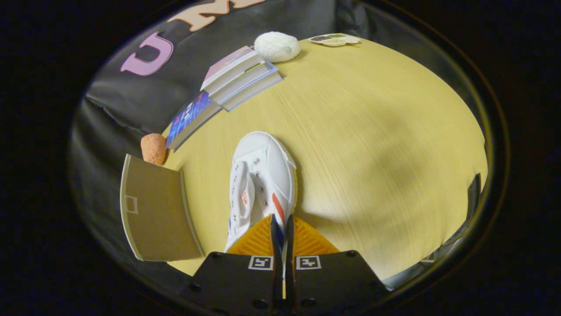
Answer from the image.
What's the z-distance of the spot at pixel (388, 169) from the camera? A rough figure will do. 15 cm
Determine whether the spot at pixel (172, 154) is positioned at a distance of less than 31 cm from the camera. no
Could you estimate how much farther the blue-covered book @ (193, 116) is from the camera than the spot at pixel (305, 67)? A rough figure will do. 7 cm
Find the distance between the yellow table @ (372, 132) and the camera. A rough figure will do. 17 cm
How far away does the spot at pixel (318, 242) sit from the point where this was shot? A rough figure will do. 9 cm
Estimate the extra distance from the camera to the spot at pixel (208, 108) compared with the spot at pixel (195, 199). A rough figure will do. 5 cm
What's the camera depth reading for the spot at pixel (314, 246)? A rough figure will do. 9 cm
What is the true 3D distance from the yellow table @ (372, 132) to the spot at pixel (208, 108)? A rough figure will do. 39 cm
